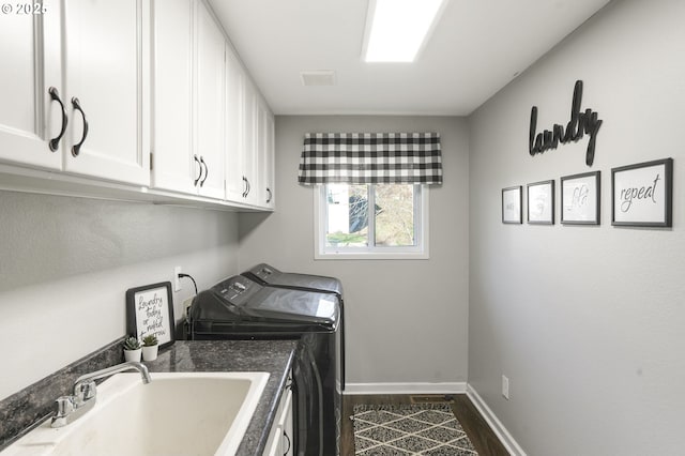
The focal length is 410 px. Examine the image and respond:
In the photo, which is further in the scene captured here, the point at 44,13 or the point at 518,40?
the point at 518,40

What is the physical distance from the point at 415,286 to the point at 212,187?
224cm

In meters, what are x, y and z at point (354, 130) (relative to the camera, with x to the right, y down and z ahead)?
(0.10, -0.83, 3.42)

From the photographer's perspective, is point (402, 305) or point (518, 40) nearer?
point (518, 40)

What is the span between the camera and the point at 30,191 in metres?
1.11

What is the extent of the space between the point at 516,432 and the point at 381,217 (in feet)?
6.14

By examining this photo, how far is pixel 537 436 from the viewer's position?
2.25 metres

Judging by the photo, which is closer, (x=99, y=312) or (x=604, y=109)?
(x=99, y=312)

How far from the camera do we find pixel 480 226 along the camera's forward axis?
3.20 metres

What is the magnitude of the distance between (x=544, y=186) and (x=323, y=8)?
4.72 feet

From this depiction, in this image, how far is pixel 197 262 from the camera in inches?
93.3

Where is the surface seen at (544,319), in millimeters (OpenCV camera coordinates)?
(1087, 493, 2189)

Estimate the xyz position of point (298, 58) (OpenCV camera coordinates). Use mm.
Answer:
(-241, -920, 2203)

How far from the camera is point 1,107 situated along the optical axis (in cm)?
63

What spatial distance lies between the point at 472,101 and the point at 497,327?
1.65m

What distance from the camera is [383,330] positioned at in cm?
345

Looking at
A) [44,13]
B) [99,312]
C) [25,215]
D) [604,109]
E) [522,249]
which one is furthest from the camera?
[522,249]

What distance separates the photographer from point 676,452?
4.35 ft

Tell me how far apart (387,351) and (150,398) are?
2.39 meters

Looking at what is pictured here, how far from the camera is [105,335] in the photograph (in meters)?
1.45

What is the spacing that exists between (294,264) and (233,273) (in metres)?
0.50

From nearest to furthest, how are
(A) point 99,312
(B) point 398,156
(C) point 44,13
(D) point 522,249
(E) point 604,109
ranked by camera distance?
(C) point 44,13
(A) point 99,312
(E) point 604,109
(D) point 522,249
(B) point 398,156

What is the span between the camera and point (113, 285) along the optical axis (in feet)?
4.95
